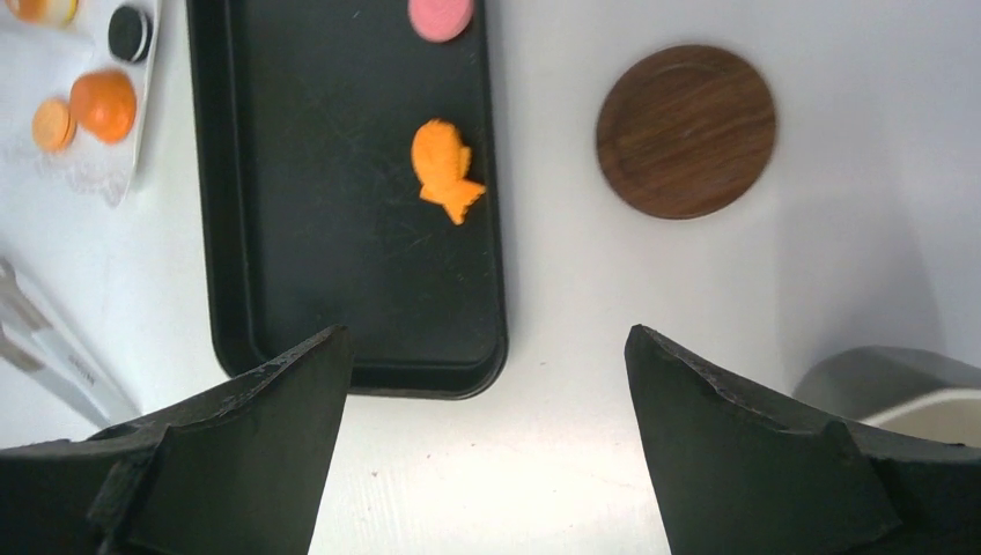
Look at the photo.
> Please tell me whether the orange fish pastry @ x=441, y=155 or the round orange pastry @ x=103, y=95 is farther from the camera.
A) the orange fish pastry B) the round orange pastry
B
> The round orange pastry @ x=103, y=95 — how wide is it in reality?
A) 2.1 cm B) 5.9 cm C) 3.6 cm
B
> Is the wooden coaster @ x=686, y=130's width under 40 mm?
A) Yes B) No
B
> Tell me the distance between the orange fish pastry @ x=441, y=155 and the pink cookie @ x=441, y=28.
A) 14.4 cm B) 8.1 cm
B
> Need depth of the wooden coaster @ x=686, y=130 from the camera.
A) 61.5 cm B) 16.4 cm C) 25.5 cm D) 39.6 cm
C
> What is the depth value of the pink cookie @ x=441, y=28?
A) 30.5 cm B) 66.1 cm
A
